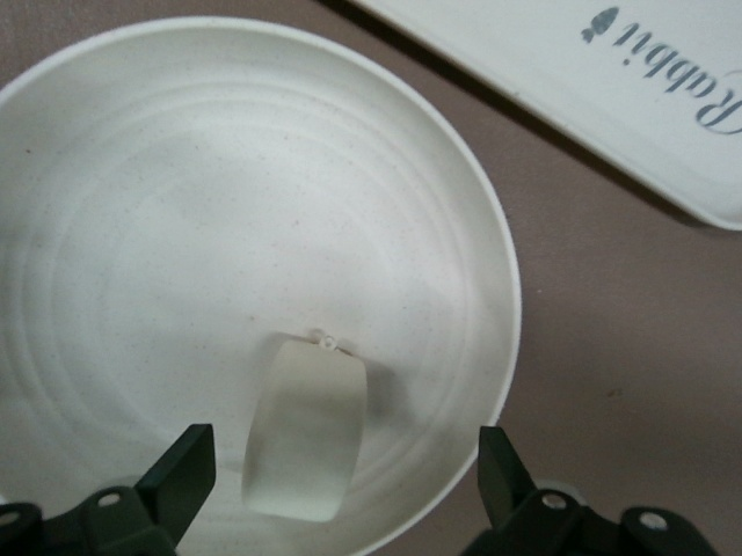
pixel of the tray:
column 649, row 93
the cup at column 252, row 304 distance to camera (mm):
Not in view
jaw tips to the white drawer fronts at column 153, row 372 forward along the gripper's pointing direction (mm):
White drawer fronts not visible
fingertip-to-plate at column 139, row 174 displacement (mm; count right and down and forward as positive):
(-73, -101, +3)
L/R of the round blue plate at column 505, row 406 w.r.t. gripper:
Round blue plate not found
